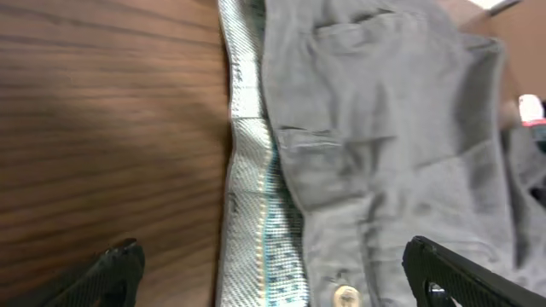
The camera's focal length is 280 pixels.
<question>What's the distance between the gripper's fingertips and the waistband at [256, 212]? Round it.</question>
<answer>4 cm</answer>
